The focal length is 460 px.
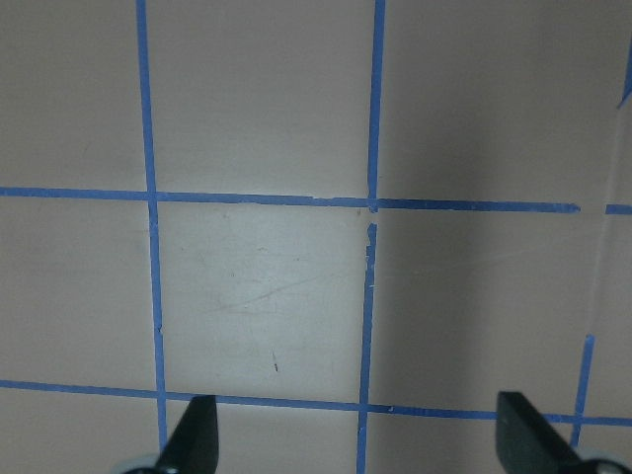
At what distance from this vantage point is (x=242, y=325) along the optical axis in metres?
0.519

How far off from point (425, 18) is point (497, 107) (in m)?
0.111

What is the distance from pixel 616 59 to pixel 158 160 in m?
0.466

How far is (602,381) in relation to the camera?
49.9cm

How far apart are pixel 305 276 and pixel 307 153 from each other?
13.3 centimetres

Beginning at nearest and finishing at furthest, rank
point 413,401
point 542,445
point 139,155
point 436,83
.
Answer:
point 542,445 < point 436,83 < point 139,155 < point 413,401

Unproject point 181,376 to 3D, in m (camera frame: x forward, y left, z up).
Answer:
(0.538, 0.161, -0.162)

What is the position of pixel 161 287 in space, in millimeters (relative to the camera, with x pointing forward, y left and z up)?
(518, 178, -55)

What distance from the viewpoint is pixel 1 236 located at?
520mm

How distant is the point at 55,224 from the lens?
0.512 meters

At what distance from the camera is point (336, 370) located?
52.1 centimetres

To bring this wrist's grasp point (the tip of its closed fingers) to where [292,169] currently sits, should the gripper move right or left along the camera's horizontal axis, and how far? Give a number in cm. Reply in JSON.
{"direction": "left", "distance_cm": 3.9}

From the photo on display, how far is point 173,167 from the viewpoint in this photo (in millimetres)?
489

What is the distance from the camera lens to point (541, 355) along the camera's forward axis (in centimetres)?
49.8

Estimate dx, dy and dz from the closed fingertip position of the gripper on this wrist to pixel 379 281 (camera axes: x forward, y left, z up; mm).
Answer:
(336, -54, 11)

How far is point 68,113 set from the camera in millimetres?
486

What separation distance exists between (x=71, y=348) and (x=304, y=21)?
0.451 meters

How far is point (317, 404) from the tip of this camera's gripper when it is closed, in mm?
395

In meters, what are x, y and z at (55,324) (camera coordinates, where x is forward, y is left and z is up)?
(0.537, 0.309, -0.100)

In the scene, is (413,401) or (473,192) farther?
(413,401)

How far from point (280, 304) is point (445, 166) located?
0.230m

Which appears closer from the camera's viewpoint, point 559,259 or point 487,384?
point 559,259

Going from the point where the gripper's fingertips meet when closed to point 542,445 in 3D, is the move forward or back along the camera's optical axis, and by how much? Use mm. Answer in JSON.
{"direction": "back", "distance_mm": 47}

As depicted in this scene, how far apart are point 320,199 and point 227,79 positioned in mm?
155

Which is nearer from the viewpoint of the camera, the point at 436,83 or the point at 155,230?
the point at 436,83

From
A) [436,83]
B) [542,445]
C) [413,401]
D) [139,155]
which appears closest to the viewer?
[542,445]

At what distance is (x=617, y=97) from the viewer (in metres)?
0.440
